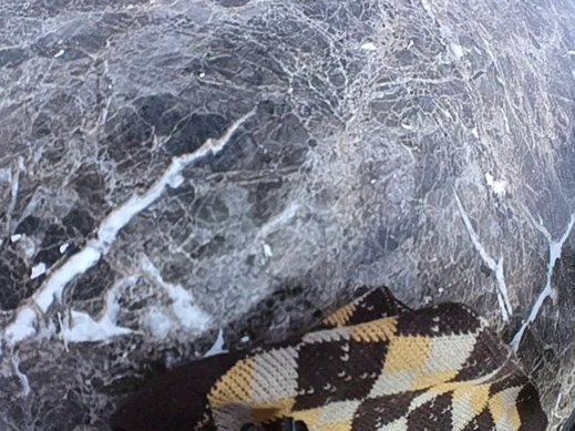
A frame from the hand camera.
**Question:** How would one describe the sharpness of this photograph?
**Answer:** The image is somewhat soft, and fine details are not perfectly crisp.

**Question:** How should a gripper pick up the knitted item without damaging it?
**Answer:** It should pinch a raised fold of the fabric gently and lift slowly so that the knit does not snag or stretch.

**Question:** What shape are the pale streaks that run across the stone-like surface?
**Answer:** They are irregular, jagged and branching, rather like cracks or lightning.

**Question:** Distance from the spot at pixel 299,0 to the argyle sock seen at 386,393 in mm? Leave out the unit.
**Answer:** 158

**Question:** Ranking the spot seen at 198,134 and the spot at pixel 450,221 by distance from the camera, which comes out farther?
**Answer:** spot at pixel 450,221

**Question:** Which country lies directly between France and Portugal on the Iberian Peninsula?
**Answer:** Spain lies between France and Portugal.

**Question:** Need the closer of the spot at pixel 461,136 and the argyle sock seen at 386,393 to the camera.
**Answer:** argyle sock seen at 386,393

